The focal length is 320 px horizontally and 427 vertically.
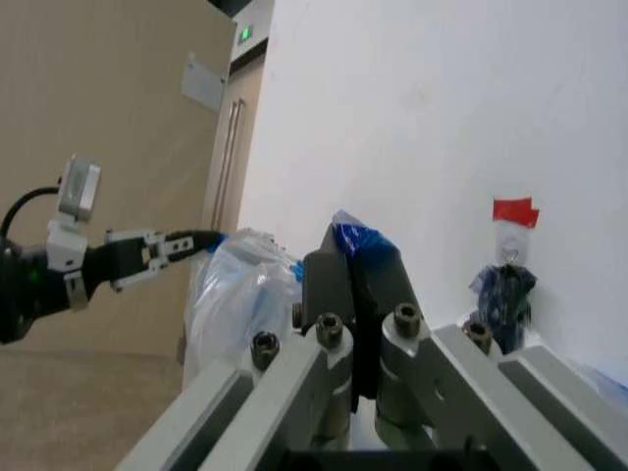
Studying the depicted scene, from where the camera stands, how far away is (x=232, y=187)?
11.143ft

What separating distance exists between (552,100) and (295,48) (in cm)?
69.3

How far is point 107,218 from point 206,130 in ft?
2.558

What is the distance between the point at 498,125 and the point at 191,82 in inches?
84.10

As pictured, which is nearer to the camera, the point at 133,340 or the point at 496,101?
the point at 496,101

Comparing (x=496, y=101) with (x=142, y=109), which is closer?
(x=496, y=101)

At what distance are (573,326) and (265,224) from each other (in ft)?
2.279

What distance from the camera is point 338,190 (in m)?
0.730

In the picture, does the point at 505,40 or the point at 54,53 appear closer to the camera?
the point at 505,40

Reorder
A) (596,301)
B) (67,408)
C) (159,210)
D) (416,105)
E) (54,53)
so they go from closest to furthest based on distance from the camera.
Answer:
(596,301)
(416,105)
(67,408)
(54,53)
(159,210)

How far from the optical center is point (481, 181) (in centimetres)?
50.7

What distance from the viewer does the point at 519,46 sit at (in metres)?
0.499

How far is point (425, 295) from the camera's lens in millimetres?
540

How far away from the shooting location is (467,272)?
1.635 feet

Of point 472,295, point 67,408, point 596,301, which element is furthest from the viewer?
point 67,408

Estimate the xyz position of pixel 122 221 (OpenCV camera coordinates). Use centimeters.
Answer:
(-114.4, -8.2, 192.2)

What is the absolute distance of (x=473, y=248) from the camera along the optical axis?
0.498 meters

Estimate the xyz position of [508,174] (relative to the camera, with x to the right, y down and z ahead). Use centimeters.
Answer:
(30.0, -7.4, 48.0)

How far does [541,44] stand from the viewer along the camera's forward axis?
18.81 inches

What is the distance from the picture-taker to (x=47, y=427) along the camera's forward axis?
3.669ft

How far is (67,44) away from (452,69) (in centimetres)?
205.1

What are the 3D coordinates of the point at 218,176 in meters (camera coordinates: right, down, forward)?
(-1.069, -0.546, 3.680)

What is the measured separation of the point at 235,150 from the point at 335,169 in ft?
9.855
